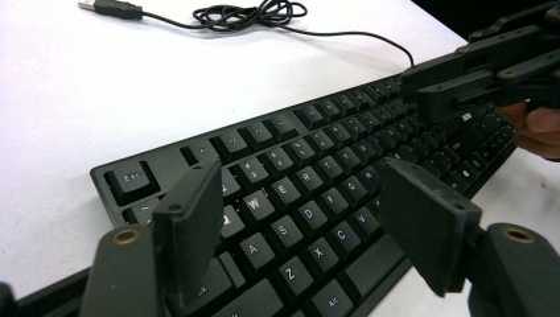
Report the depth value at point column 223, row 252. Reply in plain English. The picture puts point column 223, row 252 at a depth of 13.2 cm.
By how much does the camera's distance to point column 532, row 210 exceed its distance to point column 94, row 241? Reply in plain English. The depth of point column 532, row 210 exceeds that of point column 94, row 241 by 12.6 cm.
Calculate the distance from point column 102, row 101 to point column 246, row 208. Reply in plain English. The 3D distance between point column 102, row 101 and point column 246, row 208 comes to 12.0 cm.
